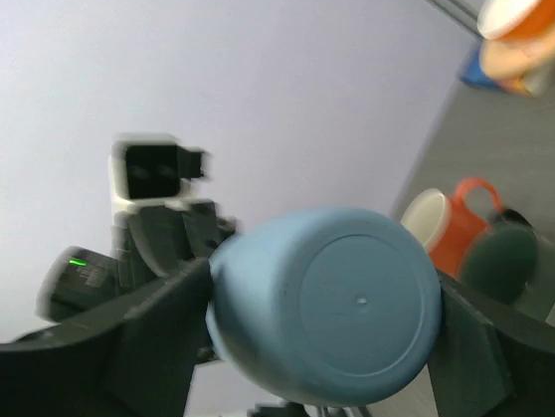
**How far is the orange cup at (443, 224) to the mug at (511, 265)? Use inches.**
3.0 inches.

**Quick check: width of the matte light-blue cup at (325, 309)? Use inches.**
2.7 inches.

